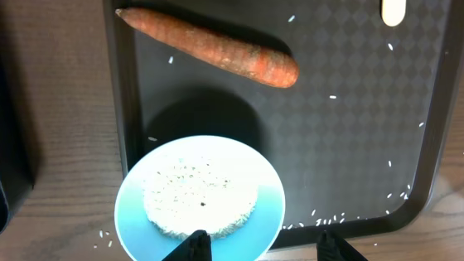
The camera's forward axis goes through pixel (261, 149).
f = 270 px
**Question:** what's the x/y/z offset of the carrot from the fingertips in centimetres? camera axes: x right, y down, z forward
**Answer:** (-0.6, -9.6, 9.5)

